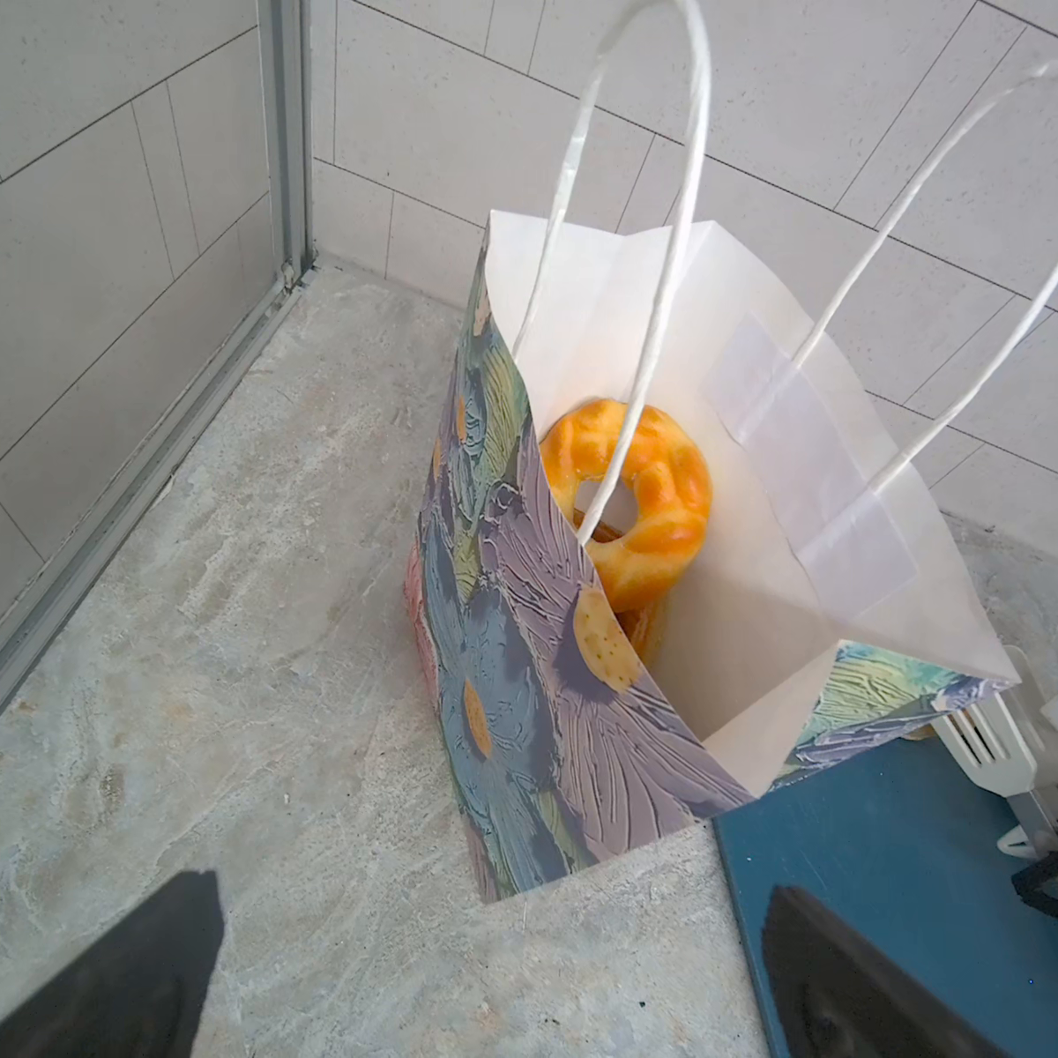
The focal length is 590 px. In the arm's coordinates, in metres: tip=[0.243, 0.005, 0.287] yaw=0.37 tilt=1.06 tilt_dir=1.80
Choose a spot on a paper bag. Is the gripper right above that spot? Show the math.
Paper bag: at (547, 698)
Spot straight below the gripper: (361, 957)
Gap right in the picture ≈ 0.036 m
Gap up in the picture ≈ 0.060 m
Picture right, in the arm's axes = (cos(yaw), sin(yaw)) = (cos(0.37), sin(0.37)) = (0.932, 0.362)
Picture up, in the arm's axes = (-sin(yaw), cos(yaw)) = (-0.362, 0.932)
Move = gap right × picture right + gap up × picture up = 0.036 × (0.932, 0.362) + 0.060 × (-0.362, 0.932) = (0.012, 0.069) m
Target = tip + move = (0.243, 0.005) + (0.012, 0.069) = (0.255, 0.074) m
Length of the move = √(0.012² + 0.069²) = 0.070 m
Lined up (within 0.02 m)? 0.070 ≥ 0.02, so no
